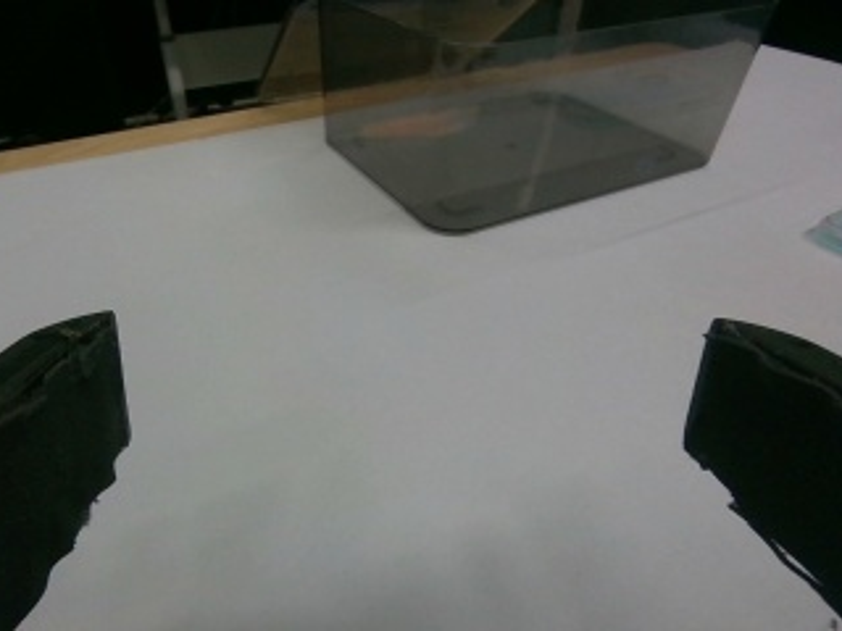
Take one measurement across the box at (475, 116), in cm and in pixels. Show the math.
Real span ≈ 25.4 cm
Endpoints: (327, 116), (727, 116)
Span in the image = 727 - 327 = 400 px
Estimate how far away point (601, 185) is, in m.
0.341
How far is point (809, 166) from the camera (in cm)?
38.1
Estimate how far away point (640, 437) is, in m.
0.207
